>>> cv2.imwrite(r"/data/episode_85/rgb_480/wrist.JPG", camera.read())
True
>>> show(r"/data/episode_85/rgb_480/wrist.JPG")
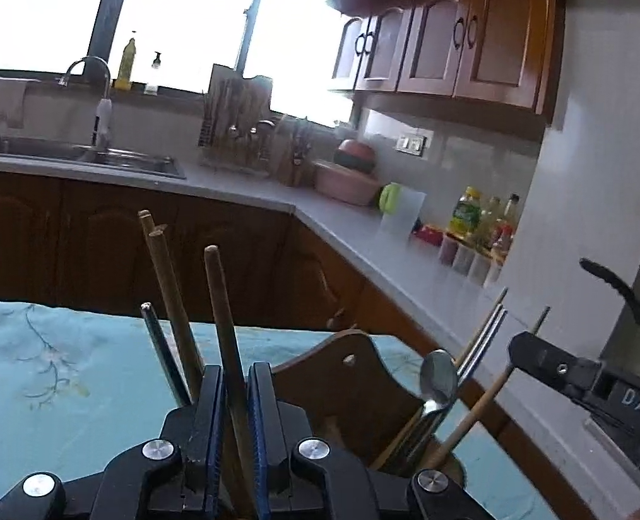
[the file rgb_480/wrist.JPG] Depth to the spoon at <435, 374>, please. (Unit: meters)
0.226

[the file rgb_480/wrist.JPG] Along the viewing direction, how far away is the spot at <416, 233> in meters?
1.394

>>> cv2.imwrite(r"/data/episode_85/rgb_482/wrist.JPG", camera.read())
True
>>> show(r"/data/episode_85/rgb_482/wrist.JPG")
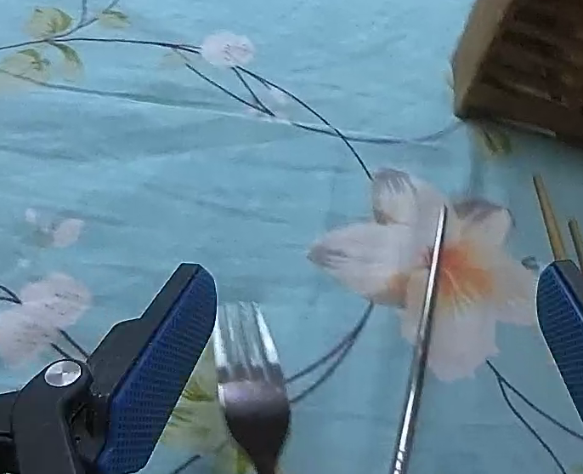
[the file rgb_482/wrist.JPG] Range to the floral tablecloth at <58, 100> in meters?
0.242

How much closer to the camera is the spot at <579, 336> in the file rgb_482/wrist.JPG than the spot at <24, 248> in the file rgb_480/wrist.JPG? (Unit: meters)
0.836

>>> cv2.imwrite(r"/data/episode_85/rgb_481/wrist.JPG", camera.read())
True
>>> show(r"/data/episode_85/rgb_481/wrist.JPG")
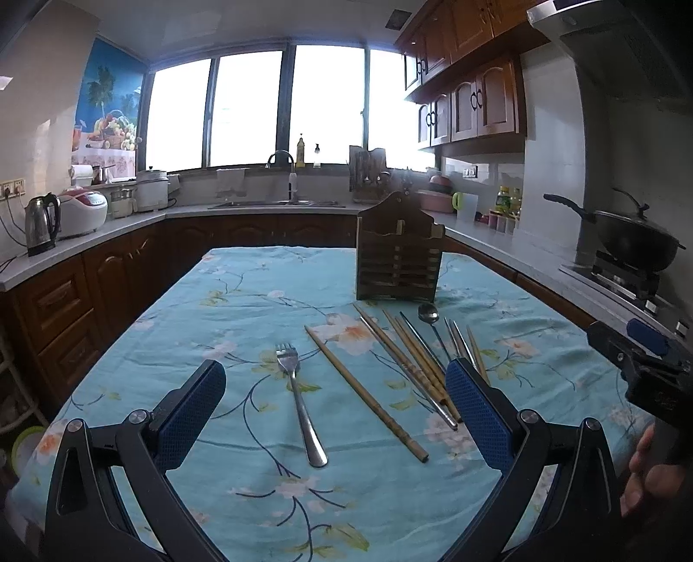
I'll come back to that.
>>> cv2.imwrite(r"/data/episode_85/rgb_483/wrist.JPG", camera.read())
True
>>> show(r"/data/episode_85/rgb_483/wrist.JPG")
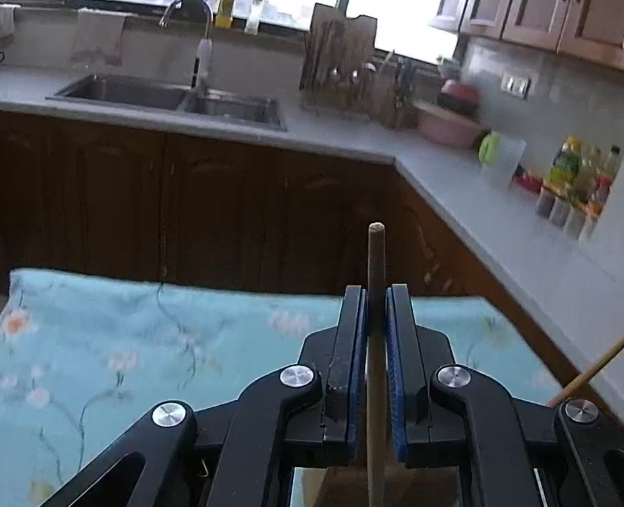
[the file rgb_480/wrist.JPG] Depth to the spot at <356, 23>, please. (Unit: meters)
1.522

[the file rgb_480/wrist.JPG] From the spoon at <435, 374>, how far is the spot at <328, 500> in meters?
0.177

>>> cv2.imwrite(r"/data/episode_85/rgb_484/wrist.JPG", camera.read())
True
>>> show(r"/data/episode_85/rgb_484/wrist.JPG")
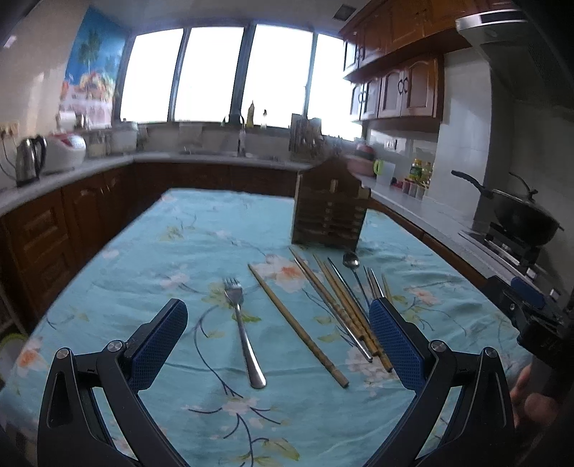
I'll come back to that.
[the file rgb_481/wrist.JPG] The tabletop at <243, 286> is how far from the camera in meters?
0.489

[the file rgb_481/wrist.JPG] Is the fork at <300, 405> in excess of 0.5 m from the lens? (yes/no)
No

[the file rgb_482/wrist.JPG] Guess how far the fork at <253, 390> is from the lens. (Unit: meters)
0.187

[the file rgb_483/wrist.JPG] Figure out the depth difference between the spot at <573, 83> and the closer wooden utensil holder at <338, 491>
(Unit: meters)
0.850

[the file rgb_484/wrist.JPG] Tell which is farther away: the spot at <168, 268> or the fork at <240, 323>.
spot at <168, 268>

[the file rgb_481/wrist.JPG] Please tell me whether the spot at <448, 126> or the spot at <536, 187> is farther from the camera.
spot at <448, 126>

